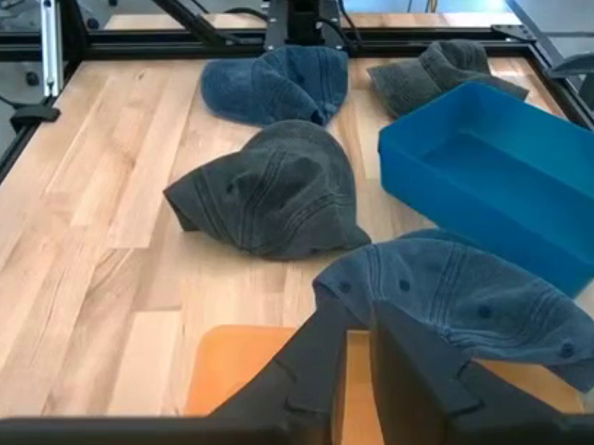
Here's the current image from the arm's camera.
left or right from the jaws to the blue hat at column 465, row 298: right
the blue hat at column 465, row 298 along-axis offset from fingertips (inches): 8.2
